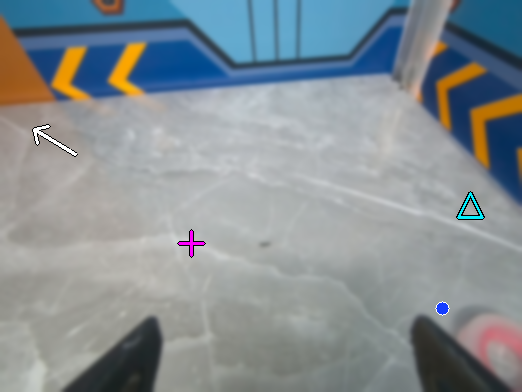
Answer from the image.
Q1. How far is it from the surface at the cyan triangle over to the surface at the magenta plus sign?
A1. About 9.9 in

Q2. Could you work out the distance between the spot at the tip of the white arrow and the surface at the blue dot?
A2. About 18.9 in

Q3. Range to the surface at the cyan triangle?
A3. About 8.3 in

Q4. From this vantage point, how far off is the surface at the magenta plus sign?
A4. About 8.6 in

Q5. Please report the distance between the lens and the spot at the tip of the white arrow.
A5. About 14.0 in

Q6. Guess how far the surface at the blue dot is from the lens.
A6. About 6.4 in

